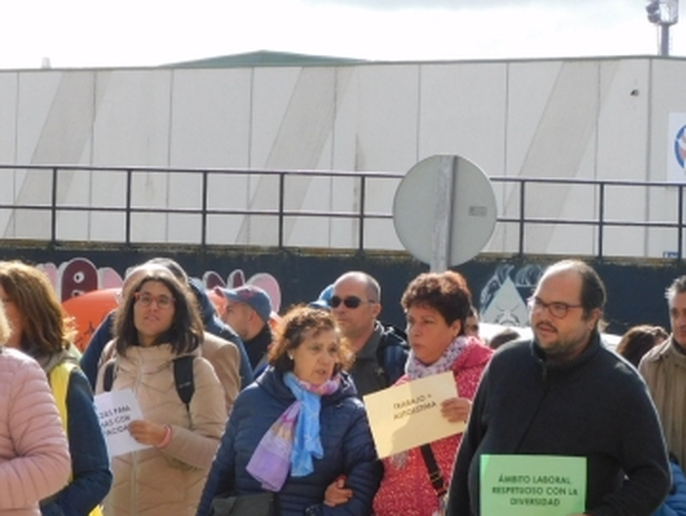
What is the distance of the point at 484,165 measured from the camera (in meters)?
41.9

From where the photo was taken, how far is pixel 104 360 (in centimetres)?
892

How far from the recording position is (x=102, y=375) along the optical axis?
347 inches

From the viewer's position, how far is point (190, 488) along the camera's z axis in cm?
864

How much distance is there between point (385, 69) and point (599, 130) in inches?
166

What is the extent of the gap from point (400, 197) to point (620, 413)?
7023 mm

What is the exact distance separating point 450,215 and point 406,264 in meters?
11.9

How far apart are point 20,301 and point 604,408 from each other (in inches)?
82.3

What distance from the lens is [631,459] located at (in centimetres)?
677

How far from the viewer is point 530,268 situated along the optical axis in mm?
27053

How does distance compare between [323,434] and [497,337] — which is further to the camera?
[497,337]

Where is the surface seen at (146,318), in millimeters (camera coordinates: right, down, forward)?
(-762, 233, 8544)

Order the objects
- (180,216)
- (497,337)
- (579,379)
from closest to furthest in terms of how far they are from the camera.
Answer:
(579,379), (497,337), (180,216)

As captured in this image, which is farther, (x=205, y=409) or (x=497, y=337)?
(x=497, y=337)

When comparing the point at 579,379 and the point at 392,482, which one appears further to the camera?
the point at 392,482

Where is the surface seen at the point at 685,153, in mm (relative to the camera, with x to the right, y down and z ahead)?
(6349, -1930, 41299)

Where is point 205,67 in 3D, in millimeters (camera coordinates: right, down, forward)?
(-2764, -3817, 44495)

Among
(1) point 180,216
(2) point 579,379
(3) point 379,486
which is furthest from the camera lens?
(1) point 180,216

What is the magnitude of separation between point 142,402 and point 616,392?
242 centimetres

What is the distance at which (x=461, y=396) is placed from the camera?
8.23 meters

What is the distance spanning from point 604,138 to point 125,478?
109 feet

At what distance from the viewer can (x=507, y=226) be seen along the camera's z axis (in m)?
39.2

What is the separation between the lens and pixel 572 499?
22.0 feet
